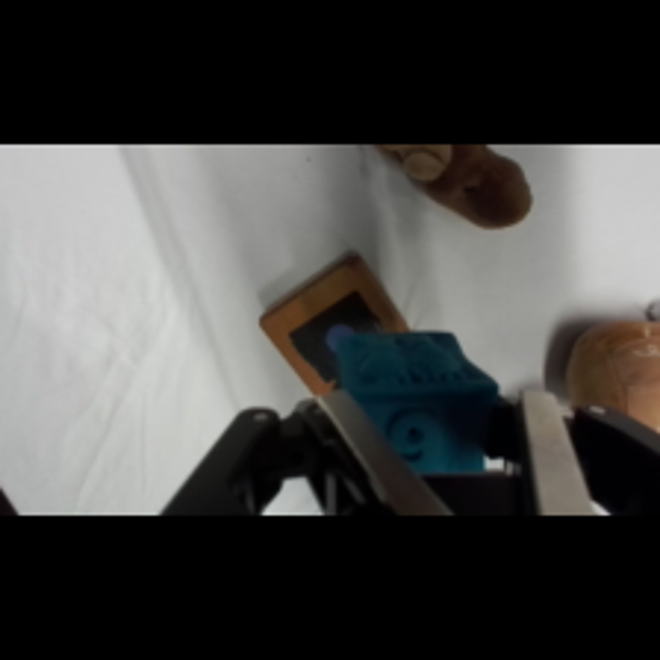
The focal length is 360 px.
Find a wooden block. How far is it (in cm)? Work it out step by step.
Pixel: (346, 299)
Edge pixels: (286, 360), (382, 286)
Size in the image = sqrt((382 - 286)**2 + (360 - 286)**2) = 121 px
Actual size ~ 9.0 cm
Distance = focal length * actual size / size in the image = 360 * 9.0 / 121 = 26.8 cm
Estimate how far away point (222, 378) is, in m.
0.32
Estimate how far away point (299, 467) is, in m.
0.11
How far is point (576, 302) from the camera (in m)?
0.29
